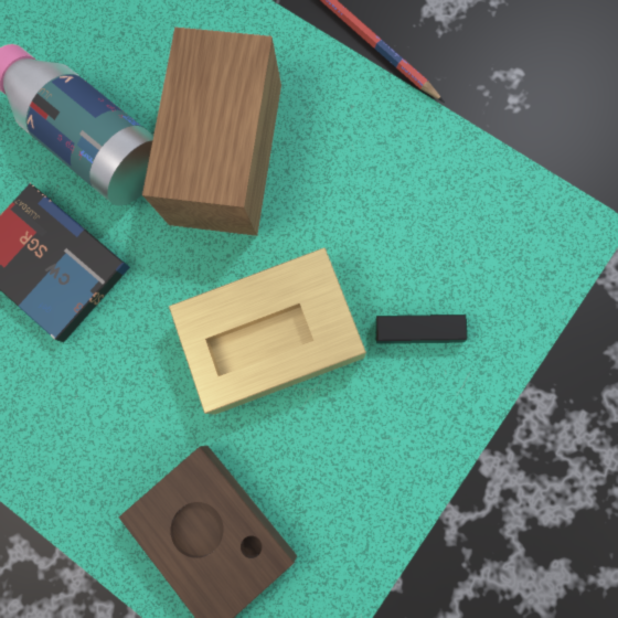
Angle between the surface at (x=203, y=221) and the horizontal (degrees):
90°
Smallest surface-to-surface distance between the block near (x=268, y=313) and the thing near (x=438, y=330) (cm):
1 cm
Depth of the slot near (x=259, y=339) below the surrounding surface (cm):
1 cm
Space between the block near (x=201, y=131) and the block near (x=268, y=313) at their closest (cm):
3 cm
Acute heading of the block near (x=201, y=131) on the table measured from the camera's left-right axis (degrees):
82°
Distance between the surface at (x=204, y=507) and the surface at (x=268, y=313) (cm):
12 cm
